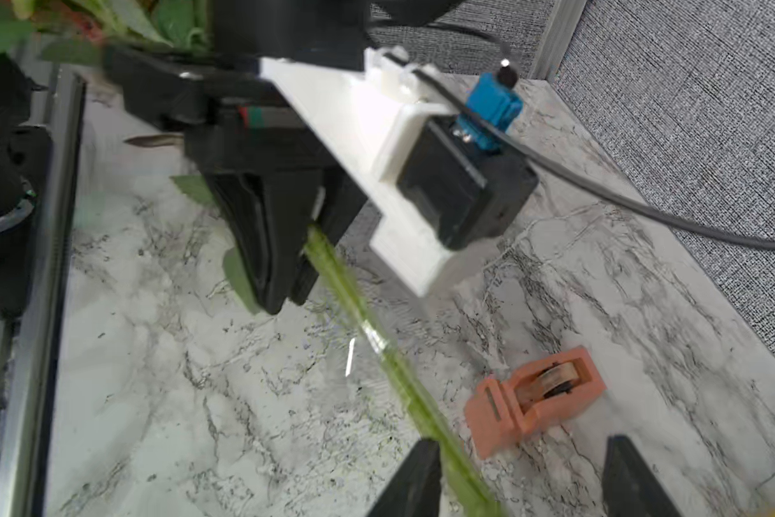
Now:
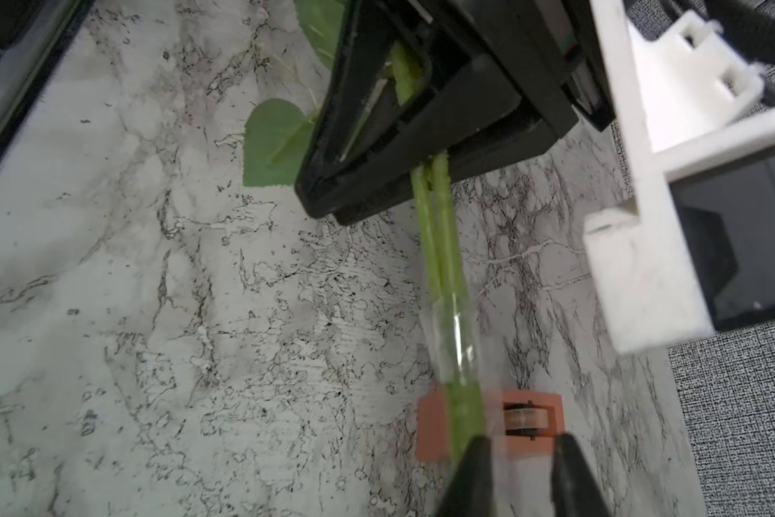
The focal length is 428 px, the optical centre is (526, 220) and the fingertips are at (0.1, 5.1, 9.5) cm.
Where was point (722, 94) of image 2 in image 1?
[405, 92]
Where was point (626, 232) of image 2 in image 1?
[383, 226]
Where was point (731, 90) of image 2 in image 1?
[407, 87]
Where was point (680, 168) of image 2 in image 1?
[385, 171]
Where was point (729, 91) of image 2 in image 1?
[407, 88]
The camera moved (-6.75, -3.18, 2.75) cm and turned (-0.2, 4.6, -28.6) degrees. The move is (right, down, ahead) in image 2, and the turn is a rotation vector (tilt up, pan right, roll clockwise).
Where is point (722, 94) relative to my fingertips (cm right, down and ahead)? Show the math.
In image 1: (405, 92)
Lens distortion: small
With the camera's turn undone = (405, 92) rotated by (0.2, -4.6, 28.6) degrees = (447, 36)
Disparity in x = 447 - 722 = -275 px
Pixels from centre = 447 - 526 = -79 px
Depth = (focal length * move right - pixels from centre * move ahead) / disparity = (428 * (-6.75) - (-79) * 2.75) / (-275) = (-2889 - (-217.25)) / (-275) = -2671.75 / (-275) = 9.7 cm
Right of the camera: about 4.5 cm
Down from the camera: about -2.7 cm
From the fingertips = (right, down, depth) - fingertips = (4.5, -2.7, 9.7) - (0.1, 5.1, 9.5) = (4.4, -7.8, 0.2) cm
Between the fingers? no
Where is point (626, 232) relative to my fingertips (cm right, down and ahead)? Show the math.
In image 1: (383, 226)
Lens distortion: small
With the camera's turn undone = (383, 226) rotated by (0.2, -4.6, 28.6) degrees = (361, 145)
Disparity in x = 361 - 626 = -265 px
Pixels from centre = 361 - 526 = -165 px
Depth = (focal length * move right - pixels from centre * move ahead) / disparity = (428 * (-6.75) - (-165) * 2.75) / (-265) = (-2889 - (-453.75)) / (-265) = -2435.25 / (-265) = 9.2 cm
Right of the camera = (x - centre x) * depth / focal length = (626 - 526) * 9.2 / 428 = 2.1 cm
Down from the camera = (y - centre y) * depth / focal length = (232 - 220) * 9.2 / 428 = 0.3 cm
From the fingertips = (right, down, depth) - fingertips = (2.1, 0.3, 9.2) - (0.1, 5.1, 9.5) = (2.0, -4.8, -0.3) cm
Between the fingers? no
